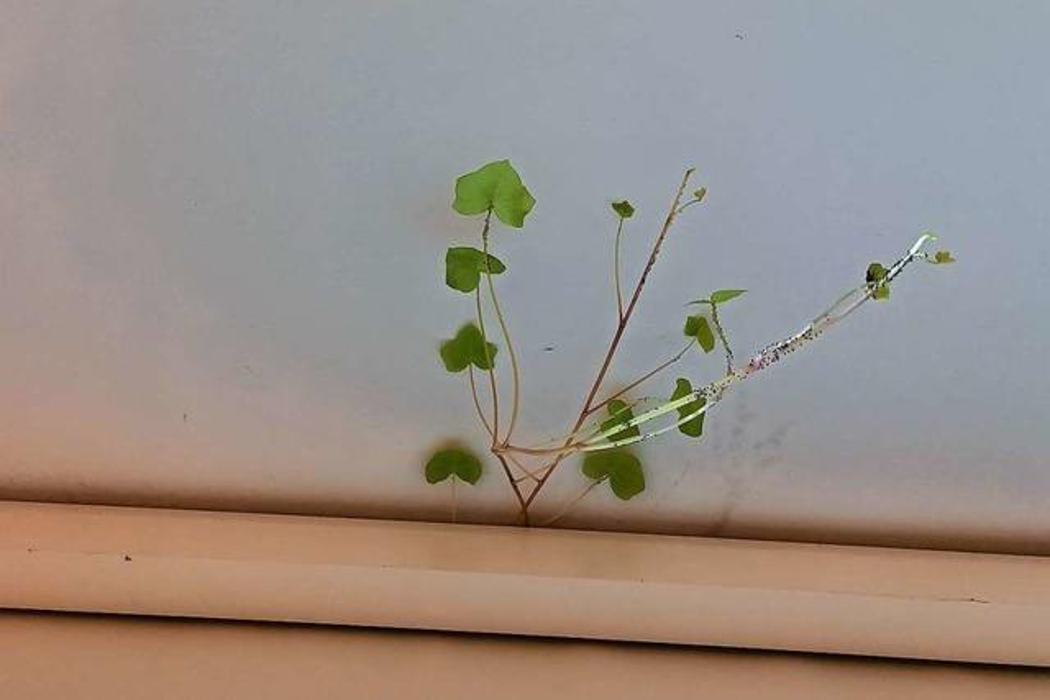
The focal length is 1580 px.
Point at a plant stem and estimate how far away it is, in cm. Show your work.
Pixel: (617, 335)
Edge pixels: (529, 505), (689, 171)
Size in the image = √((689 - 529)² + (505 - 171)²) = 370 px
Actual size ≈ 11.8 cm
Distance = focal length × actual size / size in the image = 1580 × 11.8 / 370 = 50.4 cm
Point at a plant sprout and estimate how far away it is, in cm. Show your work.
Pixel: (616, 407)
Edge pixels: (448, 368), (950, 259)
Size in the image = √((950 - 448)² + (368 - 259)²) = 514 px
Actual size ≈ 16.4 cm
Distance = focal length × actual size / size in the image = 1580 × 16.4 / 514 = 50.4 cm
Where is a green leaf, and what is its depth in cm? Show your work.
Pixel: (494, 194)
Edge pixels: (456, 184), (535, 202)
Size in the image = √((535 - 456)² + (202 - 184)²) = 81 px
Actual size ≈ 2.4 cm
Distance = focal length × actual size / size in the image = 1580 × 2.4 / 81 = 46.8 cm
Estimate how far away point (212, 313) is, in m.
0.515
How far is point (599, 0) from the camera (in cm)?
47.0
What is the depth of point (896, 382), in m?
0.523
